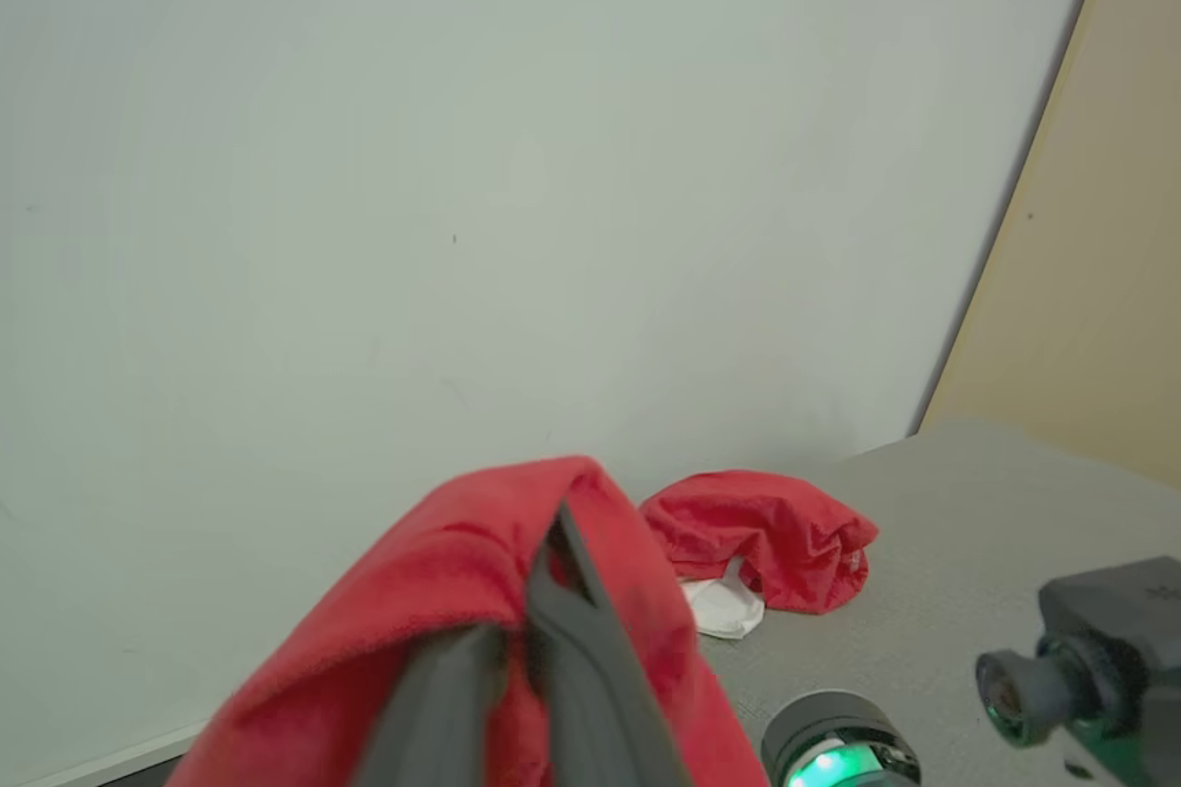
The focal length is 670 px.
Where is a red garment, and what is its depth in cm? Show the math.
Position in the image: (755, 516)
Edge pixels: (652, 497), (867, 571)
Span in pixels = √((867 − 652)² + (571 − 497)²) = 227 px
Real span ≈ 20.4 cm
Distance = focal length × real span ÷ span in pixels = 670 × 20.4 ÷ 227 = 60.2 cm
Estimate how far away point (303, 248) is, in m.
0.59
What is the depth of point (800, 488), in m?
0.58
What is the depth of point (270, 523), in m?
0.69
